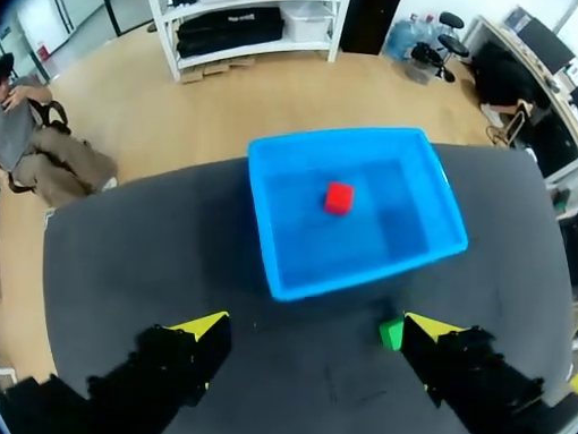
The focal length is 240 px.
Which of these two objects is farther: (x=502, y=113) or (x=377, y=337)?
(x=502, y=113)

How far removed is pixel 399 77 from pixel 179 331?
1.95 m

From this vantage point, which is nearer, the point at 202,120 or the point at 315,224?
the point at 315,224

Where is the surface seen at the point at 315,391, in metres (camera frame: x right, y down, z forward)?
(0.026, 0.205, 0.226)

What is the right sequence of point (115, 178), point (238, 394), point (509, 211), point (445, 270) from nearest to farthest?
point (238, 394) < point (445, 270) < point (509, 211) < point (115, 178)

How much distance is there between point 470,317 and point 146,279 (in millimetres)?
458

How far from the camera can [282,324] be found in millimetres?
254

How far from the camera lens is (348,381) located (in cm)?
23.0

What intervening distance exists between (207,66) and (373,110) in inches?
45.45

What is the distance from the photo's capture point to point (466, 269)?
0.911 ft

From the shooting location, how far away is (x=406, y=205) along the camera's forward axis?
30.3 cm

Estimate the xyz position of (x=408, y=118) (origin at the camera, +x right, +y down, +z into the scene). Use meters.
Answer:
(0.750, -0.651, 1.306)

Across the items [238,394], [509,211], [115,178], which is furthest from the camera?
[115,178]

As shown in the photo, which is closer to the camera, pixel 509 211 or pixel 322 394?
pixel 322 394

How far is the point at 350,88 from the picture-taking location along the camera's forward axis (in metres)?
1.36

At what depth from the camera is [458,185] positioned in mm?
324

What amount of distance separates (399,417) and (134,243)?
432mm

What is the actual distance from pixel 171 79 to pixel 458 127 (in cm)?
212.5

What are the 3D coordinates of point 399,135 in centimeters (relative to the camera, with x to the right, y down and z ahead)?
(13.6, -10.5, 26.6)

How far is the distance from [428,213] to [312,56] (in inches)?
65.94

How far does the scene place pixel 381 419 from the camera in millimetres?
208

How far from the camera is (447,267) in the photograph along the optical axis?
27.8 cm

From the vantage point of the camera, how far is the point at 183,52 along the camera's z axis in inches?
46.26
